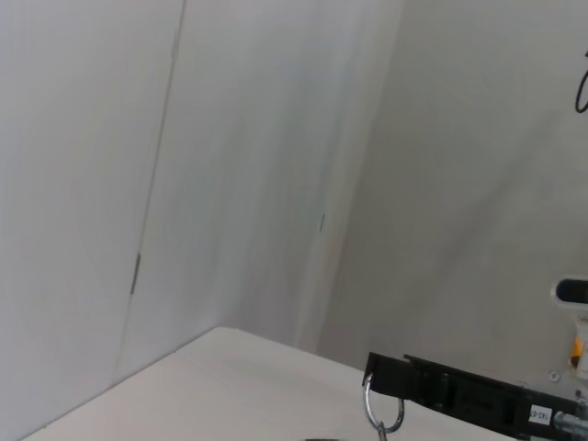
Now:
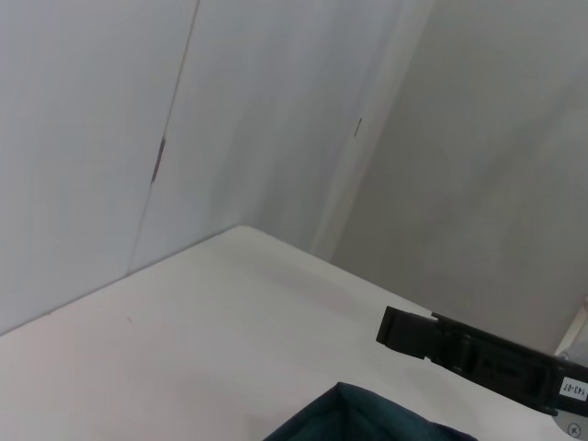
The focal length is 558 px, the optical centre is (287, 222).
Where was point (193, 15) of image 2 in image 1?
[156, 147]
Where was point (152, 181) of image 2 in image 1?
[130, 293]
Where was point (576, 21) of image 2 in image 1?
[506, 106]
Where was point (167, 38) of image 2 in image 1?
[135, 169]
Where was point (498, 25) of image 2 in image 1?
[437, 118]
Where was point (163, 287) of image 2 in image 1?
[149, 393]
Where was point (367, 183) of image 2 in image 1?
[342, 273]
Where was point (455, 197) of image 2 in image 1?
[426, 277]
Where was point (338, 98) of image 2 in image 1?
[299, 199]
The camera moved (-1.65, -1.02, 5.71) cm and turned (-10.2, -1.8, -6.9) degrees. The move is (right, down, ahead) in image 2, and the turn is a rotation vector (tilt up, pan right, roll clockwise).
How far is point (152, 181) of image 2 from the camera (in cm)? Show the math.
In image 1: (130, 293)
Lens distortion: small
Corrected for the turn = (130, 293) rotated by (10.2, 1.8, 6.9) degrees = (148, 175)
Shift in y = 175 - 181 = -6 px, too small to triangulate
Depth ≈ 50.8 cm
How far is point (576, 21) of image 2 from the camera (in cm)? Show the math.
In image 1: (506, 106)
Lens distortion: small
Corrected for the turn = (506, 106) rotated by (10.2, 1.8, 6.9) degrees = (558, 26)
Shift in x = 558 - 576 = -18 px
Pixels from centre = 558 - 287 = 271 px
Depth = (focal length * move right - pixels from centre * move ahead) / shift = (558 * (-1.65) - 271 * 5.71) / (-18) = (-920.7 - 1547.41) / (-18) = -2468.11 / (-18) = 137.1 cm
